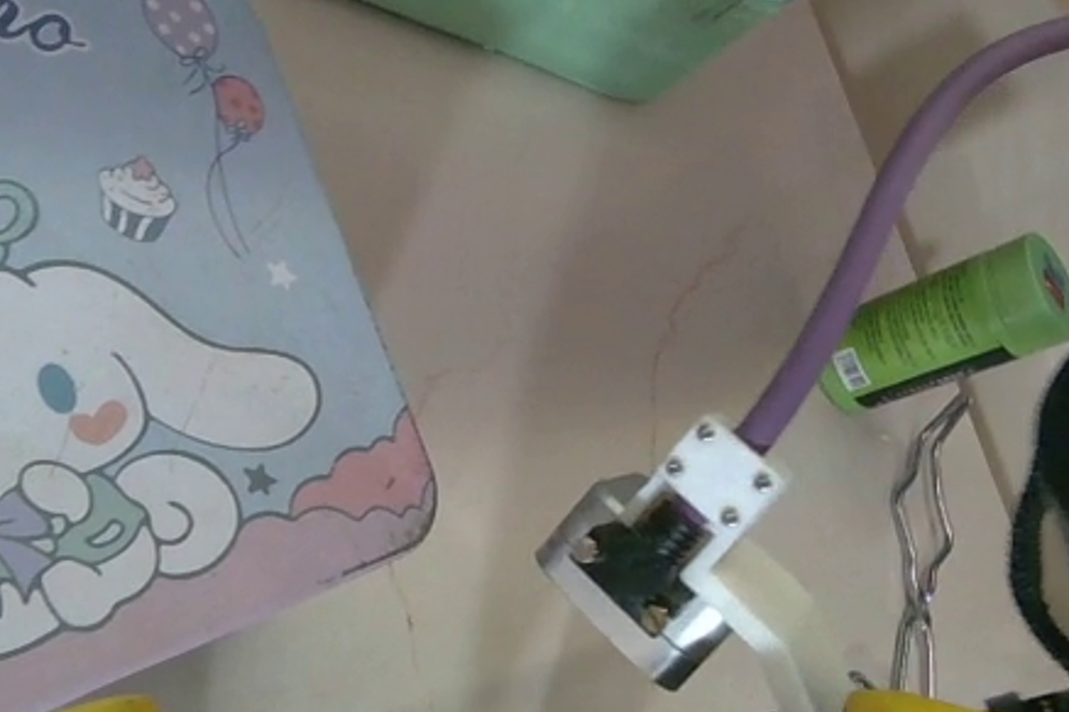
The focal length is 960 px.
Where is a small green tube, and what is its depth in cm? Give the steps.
Pixel: (999, 307)
Endpoints: (925, 276), (961, 375)
Apparent size = sqrt((961 - 925)^2 + (375 - 276)^2) = 105 px
Physical size: about 4.7 cm
Distance from the camera = focal length * physical size / apparent size = 960 * 4.7 / 105 = 43.0 cm
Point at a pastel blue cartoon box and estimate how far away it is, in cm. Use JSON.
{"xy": [52, 400], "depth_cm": 15.1}
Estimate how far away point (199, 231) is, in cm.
17.8
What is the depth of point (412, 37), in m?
0.354
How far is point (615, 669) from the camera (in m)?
0.315
